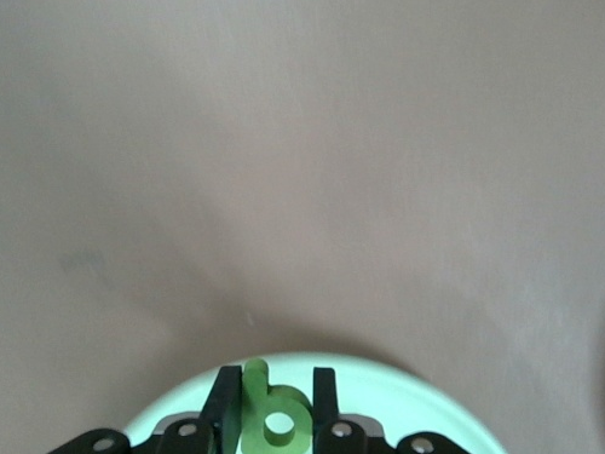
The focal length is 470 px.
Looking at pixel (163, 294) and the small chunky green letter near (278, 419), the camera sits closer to the small chunky green letter near (278, 419).
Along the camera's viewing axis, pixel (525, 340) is 20.8 cm out.
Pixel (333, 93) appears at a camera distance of 20.5 cm.
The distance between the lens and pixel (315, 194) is 20.7 cm.
